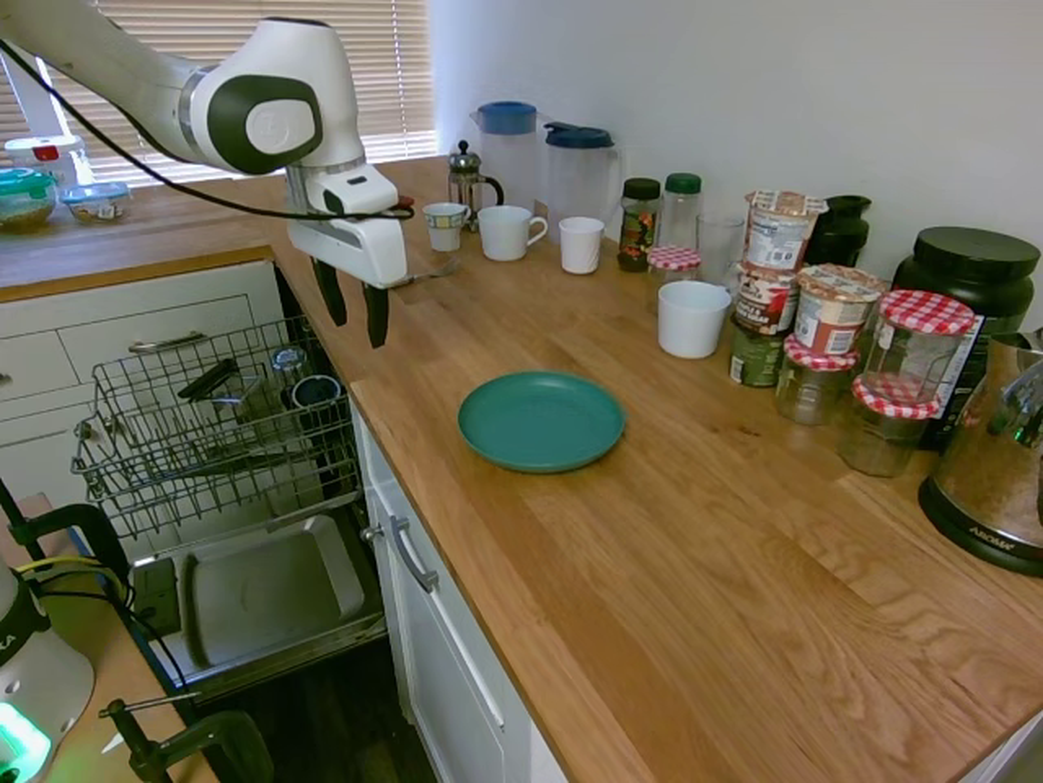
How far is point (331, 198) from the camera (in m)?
0.642
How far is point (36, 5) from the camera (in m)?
0.473
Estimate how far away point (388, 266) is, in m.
0.673
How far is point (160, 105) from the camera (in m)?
0.583
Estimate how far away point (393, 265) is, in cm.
67.6
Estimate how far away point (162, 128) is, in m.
0.593
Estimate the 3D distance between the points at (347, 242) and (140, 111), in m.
0.220
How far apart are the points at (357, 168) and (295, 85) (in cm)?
10.5
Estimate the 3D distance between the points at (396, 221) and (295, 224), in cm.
16.8
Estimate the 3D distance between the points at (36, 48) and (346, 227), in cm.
27.9
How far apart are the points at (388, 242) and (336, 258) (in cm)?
9.3
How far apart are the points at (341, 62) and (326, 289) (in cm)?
27.1
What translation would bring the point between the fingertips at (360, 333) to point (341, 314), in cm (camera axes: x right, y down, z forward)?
-3.0, -2.7, 1.6
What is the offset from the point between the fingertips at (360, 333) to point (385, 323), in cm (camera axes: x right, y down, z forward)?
4.1, -0.8, -4.3
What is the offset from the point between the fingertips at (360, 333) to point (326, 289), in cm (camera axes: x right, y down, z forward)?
-4.1, -5.5, -1.0
